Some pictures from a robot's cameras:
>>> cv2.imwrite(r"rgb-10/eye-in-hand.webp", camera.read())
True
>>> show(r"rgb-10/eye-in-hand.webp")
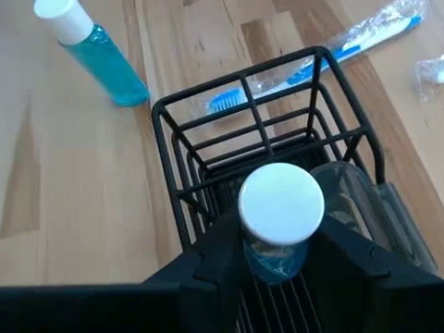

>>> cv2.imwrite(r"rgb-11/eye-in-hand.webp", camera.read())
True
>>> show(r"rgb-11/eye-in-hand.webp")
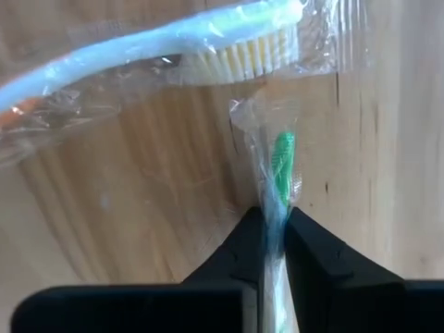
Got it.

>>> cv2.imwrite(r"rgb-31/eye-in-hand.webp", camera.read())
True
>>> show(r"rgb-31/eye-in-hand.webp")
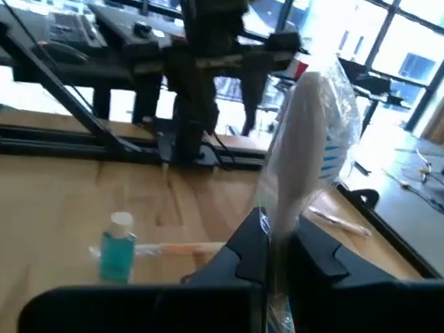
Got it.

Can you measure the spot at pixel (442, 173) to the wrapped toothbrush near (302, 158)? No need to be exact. 4.12 m.
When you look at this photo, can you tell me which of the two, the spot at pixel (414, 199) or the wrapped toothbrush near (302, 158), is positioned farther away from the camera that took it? The spot at pixel (414, 199).
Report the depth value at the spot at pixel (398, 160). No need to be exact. 3.74 m.
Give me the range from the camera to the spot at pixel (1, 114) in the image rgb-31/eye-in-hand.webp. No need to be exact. 0.62 m.
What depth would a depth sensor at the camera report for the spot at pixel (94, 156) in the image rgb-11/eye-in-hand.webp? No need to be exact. 0.07 m.
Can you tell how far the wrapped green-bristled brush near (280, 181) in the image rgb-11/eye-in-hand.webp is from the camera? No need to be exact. 0.08 m.
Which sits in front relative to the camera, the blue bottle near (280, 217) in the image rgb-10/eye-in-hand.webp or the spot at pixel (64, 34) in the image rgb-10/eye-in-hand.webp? The blue bottle near (280, 217) in the image rgb-10/eye-in-hand.webp.
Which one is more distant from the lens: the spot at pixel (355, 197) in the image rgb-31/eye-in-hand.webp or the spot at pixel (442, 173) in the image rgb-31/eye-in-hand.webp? The spot at pixel (442, 173) in the image rgb-31/eye-in-hand.webp.
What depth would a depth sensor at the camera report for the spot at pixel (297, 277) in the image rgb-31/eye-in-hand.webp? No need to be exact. 0.08 m.
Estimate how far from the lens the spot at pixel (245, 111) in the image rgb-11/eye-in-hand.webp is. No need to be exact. 0.07 m.
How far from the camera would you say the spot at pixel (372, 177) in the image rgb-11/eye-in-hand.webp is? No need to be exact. 0.08 m.
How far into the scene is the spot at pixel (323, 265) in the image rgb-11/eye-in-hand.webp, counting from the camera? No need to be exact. 0.06 m.
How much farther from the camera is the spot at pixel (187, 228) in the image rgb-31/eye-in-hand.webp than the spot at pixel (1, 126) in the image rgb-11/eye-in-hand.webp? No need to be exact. 0.41 m.
